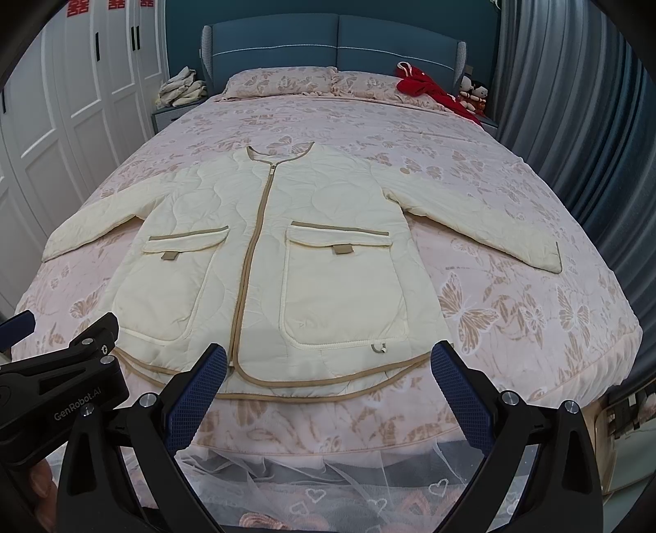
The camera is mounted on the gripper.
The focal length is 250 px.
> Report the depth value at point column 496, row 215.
The camera is 0.51m from point column 496, row 215.
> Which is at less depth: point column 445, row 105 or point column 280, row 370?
Point column 280, row 370, by the look of it.
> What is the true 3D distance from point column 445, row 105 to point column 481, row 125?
My estimate is 0.27m.
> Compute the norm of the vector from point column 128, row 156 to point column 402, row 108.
About 1.85m, straight-line.
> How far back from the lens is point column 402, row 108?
Maybe 1.20m.
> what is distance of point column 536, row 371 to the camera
0.28m or so.
